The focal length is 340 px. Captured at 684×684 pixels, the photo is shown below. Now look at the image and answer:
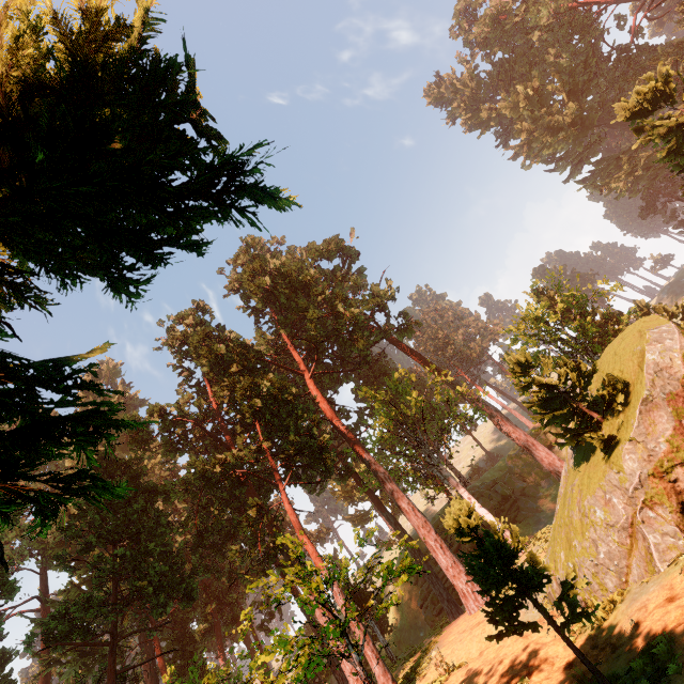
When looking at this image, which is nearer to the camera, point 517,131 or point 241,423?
point 241,423

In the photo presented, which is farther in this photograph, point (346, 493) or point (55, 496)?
point (346, 493)

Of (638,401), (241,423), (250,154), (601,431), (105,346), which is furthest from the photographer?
(241,423)

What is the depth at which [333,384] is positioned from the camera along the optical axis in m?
40.3

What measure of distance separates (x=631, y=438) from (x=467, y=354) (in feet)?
182

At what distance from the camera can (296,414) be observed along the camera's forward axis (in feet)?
75.1

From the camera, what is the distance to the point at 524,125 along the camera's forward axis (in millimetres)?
58781

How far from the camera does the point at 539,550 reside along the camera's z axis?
19594 mm

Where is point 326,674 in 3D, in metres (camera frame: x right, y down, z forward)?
(-1.55, 33.34, 34.25)

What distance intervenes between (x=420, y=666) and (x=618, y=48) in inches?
2867

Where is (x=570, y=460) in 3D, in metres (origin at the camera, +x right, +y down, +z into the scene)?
(8.98, 4.65, 13.46)

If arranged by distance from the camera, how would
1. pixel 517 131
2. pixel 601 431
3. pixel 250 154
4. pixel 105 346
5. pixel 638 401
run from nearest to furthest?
1. pixel 250 154
2. pixel 105 346
3. pixel 638 401
4. pixel 601 431
5. pixel 517 131

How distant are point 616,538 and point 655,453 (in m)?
2.45

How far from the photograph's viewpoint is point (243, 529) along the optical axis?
66.2 ft

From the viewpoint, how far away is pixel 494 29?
58.5 metres

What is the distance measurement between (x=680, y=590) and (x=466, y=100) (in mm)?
82014

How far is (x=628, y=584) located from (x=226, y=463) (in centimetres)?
2032

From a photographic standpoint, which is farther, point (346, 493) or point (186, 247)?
point (346, 493)

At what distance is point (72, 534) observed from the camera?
63.0 feet

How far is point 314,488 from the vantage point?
30.3m

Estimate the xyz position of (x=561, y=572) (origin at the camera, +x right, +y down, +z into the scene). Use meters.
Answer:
(6.77, 7.10, 10.54)

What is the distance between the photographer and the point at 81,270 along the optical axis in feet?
9.45

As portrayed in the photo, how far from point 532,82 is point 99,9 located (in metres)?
74.6
